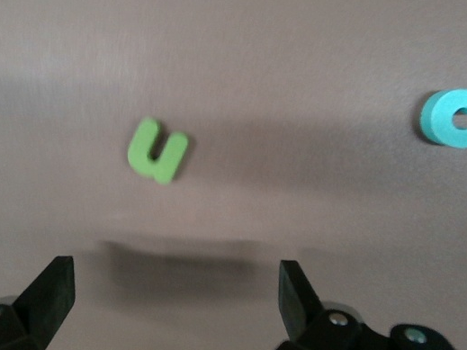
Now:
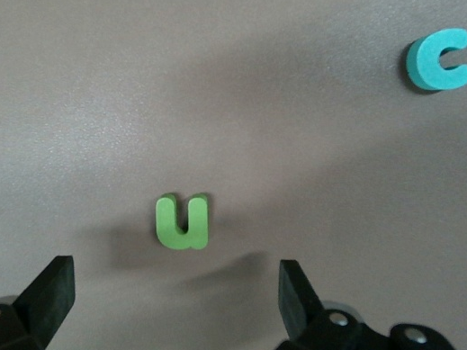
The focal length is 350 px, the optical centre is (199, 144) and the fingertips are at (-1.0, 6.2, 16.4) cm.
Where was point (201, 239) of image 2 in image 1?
[166, 172]
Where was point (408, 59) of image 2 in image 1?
[424, 107]
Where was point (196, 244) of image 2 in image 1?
[160, 174]
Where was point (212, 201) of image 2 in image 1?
[194, 146]
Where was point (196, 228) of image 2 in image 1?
[166, 161]
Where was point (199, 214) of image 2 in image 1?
[175, 151]
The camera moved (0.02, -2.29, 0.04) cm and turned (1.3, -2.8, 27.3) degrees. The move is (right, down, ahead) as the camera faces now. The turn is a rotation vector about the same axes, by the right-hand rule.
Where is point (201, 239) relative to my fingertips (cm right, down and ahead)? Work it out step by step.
Same point in image 1: (166, 172)
Lens distortion: small
With the camera's turn undone = (166, 172) rotated by (-1.3, 2.8, -27.3) degrees = (201, 188)
Shift in y = 188 - 239 = -51 px
Pixels from centre = 188 - 144 = 44 px
Depth = (focal length · move down - pixels from centre · move ahead) / shift = (350 · (-2.29) - 44 · 0.04) / (-51) = (-801.5 - 1.76) / (-51) = -803.26 / (-51) = 15.8 cm
Right of the camera = (x - centre x) · depth / focal length = (201 - 199) · 15.8 / 350 = 0.1 cm
Down from the camera = (y - centre y) · depth / focal length = (239 - 144) · 15.8 / 350 = 4.3 cm
Offset = (right, down, depth) - fingertips = (0.1, 4.3, 15.8) - (-1.0, 6.2, 16.4) = (1.1, -1.9, -0.6) cm
Would closing now pinch that exact spot? no
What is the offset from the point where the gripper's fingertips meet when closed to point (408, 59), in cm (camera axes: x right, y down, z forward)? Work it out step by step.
Same point in image 1: (424, 107)
Lens distortion: small
With the camera's turn undone = (424, 107) rotated by (-1.3, 2.8, -27.3) degrees = (405, 8)
Shift in y = 8 - 59 = -51 px
Pixels from centre = 8 - 144 = -136 px
Depth = (focal length · move down - pixels from centre · move ahead) / shift = (350 · (-2.29) - (-136) · 0.04) / (-51) = (-801.5 - (-5.44)) / (-51) = -796.06 / (-51) = 15.6 cm
Right of the camera = (x - centre x) · depth / focal length = (408 - 199) · 15.6 / 350 = 9.3 cm
Down from the camera = (y - centre y) · depth / focal length = (59 - 144) · 15.6 / 350 = -3.8 cm
Offset = (right, down, depth) - fingertips = (9.3, -3.8, 15.6) - (-1.0, 6.2, 16.4) = (10.3, -10.0, -0.8) cm
Would closing now pinch that exact spot? no
